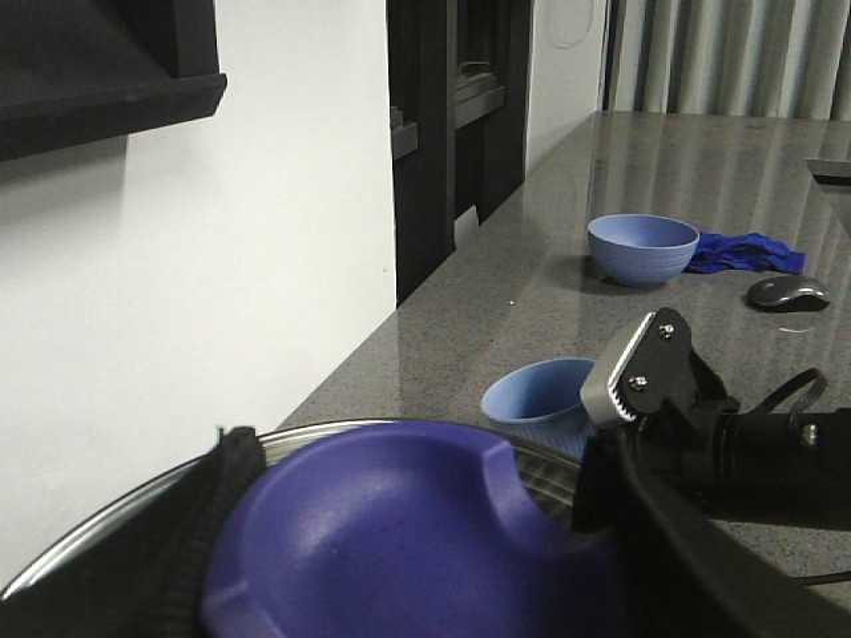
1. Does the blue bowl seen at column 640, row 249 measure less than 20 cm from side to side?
Yes.
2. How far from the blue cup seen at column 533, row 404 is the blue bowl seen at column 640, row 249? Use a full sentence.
The segment joining the blue bowl seen at column 640, row 249 and the blue cup seen at column 533, row 404 has a length of 43.9 cm.
